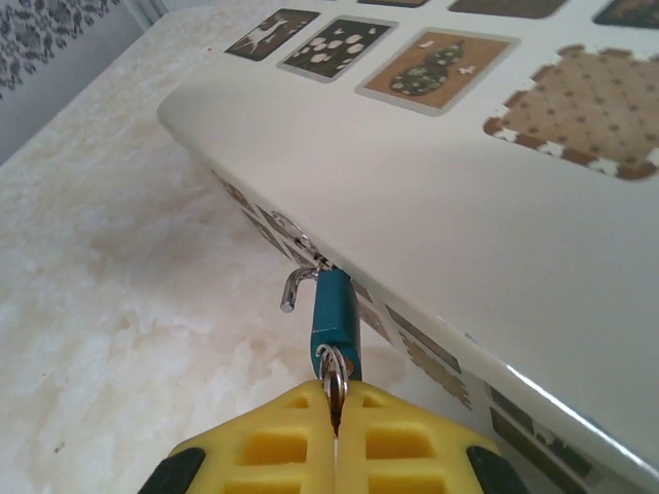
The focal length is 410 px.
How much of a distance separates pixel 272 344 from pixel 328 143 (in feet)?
0.34

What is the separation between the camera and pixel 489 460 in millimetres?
60

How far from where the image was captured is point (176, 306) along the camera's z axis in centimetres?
22.8

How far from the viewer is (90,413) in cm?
20.4

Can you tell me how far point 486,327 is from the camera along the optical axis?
73 mm

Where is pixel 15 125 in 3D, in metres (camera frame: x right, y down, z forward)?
(-0.421, -0.169, 0.537)

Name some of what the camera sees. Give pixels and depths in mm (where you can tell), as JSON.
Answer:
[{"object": "key", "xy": [333, 379], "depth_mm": 87}, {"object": "white box", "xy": [463, 206], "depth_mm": 91}, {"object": "pale marbled counter", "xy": [124, 309], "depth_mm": 242}, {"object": "padlock", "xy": [335, 317], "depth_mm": 94}, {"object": "silver shackle", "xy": [293, 285]}]

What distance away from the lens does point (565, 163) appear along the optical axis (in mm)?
89

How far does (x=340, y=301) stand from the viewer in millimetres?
98

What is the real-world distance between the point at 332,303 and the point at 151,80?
1.529ft

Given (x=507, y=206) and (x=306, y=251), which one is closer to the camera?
(x=507, y=206)

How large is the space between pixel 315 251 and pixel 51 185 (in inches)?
14.98

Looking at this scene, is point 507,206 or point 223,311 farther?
point 223,311

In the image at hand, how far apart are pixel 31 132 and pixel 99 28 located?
19.5cm

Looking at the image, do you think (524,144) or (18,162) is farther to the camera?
(18,162)

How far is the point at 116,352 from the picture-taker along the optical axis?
0.22 m

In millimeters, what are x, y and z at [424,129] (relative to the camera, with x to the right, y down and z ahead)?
(26, -34, 111)

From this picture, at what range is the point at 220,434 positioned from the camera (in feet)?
0.22
